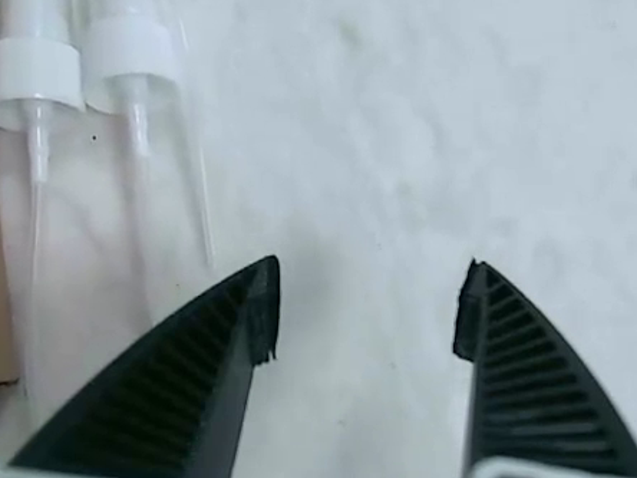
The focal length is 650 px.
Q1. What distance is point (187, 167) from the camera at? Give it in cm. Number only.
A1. 18.2

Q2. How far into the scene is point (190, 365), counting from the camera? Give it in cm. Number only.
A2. 10.5

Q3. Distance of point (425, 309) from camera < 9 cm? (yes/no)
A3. no

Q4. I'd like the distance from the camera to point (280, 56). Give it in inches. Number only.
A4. 7.3

